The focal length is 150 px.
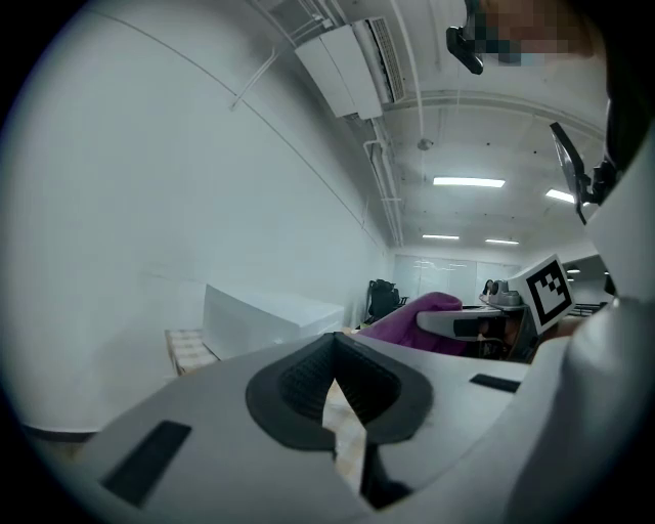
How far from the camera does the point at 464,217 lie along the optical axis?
4.14 metres

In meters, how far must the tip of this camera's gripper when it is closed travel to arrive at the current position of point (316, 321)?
0.28

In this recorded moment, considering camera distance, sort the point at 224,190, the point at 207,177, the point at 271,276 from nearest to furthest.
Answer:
the point at 207,177
the point at 224,190
the point at 271,276

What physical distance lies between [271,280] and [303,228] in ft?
1.89

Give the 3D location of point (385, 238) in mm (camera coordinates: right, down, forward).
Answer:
(1853, -670, 4887)

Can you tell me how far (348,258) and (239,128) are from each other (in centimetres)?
209.3

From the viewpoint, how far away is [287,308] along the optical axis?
42.1 centimetres

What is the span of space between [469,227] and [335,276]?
5.71 meters

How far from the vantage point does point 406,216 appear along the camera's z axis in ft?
16.96

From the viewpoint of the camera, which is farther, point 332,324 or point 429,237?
point 429,237

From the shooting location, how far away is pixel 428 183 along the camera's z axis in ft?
10.58

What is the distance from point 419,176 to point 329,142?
2654 mm

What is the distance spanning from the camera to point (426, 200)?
155.67 inches

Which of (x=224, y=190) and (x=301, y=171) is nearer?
(x=224, y=190)

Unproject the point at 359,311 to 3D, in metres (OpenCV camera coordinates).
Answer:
(0.674, 1.153, 3.252)

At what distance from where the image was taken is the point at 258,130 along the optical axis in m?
0.84

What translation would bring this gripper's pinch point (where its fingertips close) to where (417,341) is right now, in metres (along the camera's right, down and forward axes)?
(0.098, 0.046, 0.049)

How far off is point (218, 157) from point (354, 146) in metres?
2.40

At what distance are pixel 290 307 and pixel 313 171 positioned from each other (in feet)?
4.80

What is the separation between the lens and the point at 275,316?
0.33 m

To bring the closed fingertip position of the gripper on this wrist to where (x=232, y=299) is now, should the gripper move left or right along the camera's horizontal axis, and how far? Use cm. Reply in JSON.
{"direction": "left", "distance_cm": 29.4}

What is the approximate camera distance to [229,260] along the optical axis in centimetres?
84.3

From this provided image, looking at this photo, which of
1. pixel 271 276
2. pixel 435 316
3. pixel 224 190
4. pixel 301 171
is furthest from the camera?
pixel 301 171

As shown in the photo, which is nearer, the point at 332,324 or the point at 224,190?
the point at 332,324

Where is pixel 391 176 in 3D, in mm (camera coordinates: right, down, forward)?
(1021, -1357, 2251)

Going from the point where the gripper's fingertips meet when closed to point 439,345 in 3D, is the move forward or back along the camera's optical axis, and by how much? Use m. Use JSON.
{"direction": "forward", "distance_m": 0.045}

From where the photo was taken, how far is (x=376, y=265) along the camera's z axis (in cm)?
412.4
